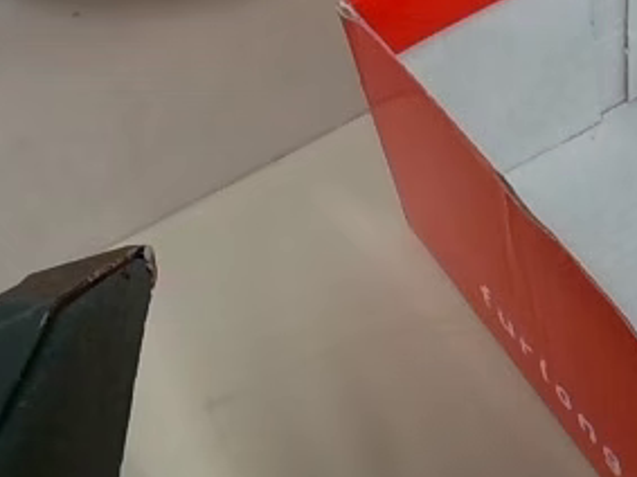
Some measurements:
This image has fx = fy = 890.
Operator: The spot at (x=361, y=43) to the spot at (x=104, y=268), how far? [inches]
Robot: 4.6 inches.
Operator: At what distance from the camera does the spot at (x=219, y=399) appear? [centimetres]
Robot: 23.2 centimetres.
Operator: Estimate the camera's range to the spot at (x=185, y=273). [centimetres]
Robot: 26.3 centimetres.
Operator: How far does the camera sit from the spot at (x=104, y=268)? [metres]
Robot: 0.093 metres.
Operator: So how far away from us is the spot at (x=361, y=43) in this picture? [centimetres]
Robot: 19.6 centimetres.
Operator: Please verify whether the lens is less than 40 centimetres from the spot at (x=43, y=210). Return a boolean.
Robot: True
